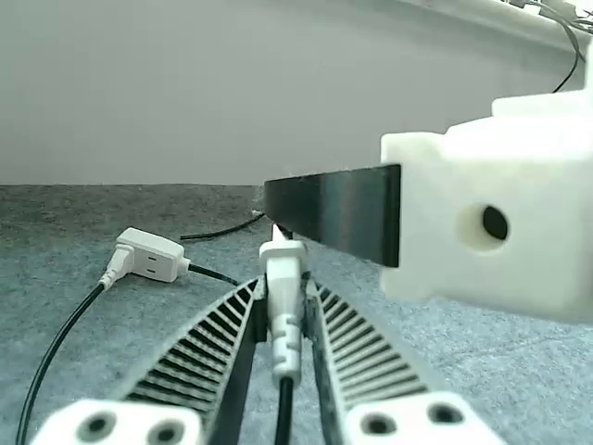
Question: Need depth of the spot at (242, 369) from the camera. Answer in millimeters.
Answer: It's 101 millimeters away.

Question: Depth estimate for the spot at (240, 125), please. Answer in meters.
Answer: Its depth is about 0.473 meters.

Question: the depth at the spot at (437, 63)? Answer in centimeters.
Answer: Somewhere near 53.5 centimeters.

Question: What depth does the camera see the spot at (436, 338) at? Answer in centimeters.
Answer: Approximately 34.2 centimeters.

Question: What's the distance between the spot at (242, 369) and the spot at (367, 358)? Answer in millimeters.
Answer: Estimated: 31 millimeters.

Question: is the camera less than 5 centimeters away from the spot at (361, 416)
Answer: No

